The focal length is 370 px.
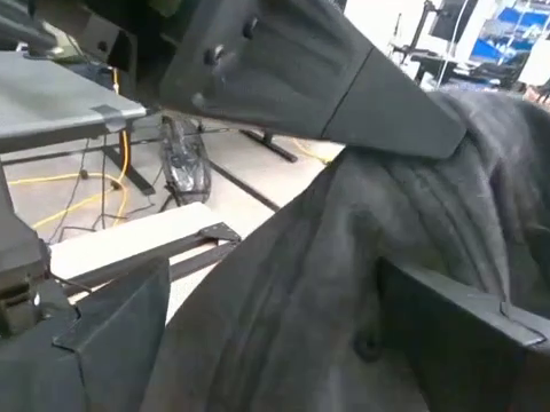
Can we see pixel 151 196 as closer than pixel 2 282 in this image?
No

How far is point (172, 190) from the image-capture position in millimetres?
1972

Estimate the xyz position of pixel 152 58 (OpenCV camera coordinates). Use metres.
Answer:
(-0.032, -0.039, 0.095)

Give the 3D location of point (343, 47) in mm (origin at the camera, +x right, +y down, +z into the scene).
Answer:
(18, -42, 100)

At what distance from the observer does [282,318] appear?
99 mm

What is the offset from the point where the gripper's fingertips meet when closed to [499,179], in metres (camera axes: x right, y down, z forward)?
(0.062, -0.026, 0.001)

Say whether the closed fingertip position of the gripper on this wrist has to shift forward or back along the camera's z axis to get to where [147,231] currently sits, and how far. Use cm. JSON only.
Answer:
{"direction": "forward", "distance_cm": 59.1}

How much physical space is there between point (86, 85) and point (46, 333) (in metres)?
1.097

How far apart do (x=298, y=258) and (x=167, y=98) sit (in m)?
0.054

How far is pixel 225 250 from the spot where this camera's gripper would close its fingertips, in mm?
584

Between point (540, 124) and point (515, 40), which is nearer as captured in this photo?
point (540, 124)

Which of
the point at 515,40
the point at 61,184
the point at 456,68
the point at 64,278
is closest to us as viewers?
the point at 64,278

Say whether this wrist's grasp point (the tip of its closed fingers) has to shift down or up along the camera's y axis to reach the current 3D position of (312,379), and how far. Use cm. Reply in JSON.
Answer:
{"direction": "down", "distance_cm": 2.5}

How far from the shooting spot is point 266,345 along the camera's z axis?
9.8 centimetres

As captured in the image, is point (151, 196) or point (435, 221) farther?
point (151, 196)

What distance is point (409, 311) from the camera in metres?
0.092

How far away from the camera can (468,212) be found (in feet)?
0.344

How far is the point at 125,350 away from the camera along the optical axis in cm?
7.2

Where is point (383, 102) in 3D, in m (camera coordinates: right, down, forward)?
(0.030, -0.029, 0.105)

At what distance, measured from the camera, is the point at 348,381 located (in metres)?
0.095

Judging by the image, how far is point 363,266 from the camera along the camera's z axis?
0.336ft

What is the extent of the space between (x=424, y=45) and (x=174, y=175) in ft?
8.659

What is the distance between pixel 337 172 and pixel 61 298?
0.508 m

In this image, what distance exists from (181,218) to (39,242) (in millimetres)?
362

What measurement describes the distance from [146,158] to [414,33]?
2.566m

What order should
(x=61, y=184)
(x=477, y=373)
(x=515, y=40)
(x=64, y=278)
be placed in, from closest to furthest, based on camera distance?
(x=477, y=373) → (x=64, y=278) → (x=61, y=184) → (x=515, y=40)

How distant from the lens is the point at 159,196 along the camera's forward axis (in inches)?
92.84
